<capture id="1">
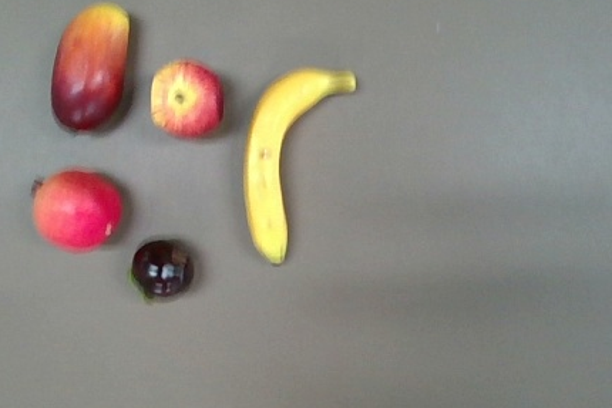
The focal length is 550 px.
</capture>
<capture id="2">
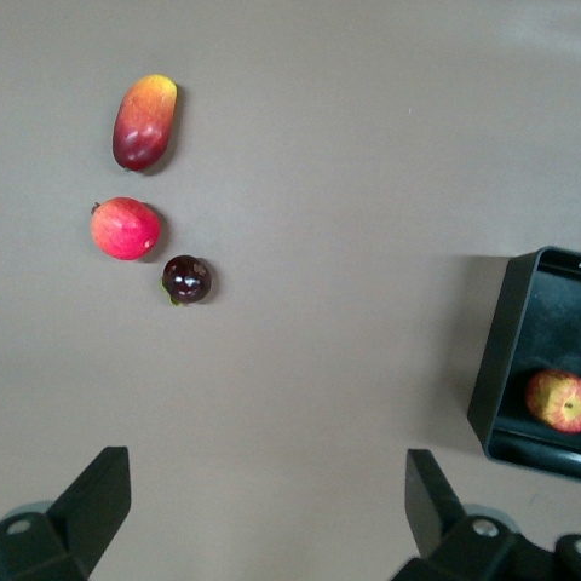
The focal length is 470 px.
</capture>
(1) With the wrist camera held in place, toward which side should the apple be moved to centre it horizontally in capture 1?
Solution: Right
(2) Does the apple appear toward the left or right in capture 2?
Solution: Right
